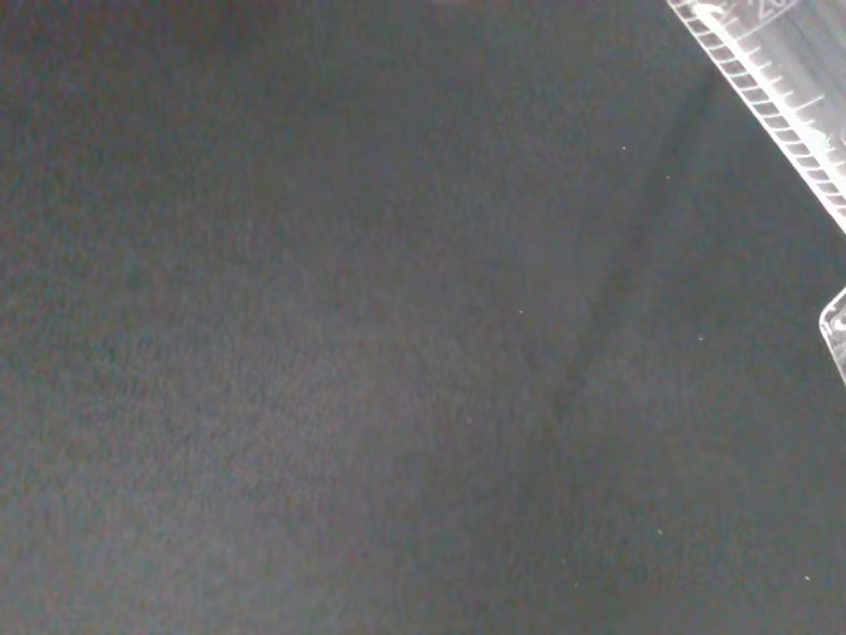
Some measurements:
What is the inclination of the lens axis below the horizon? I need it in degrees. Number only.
74
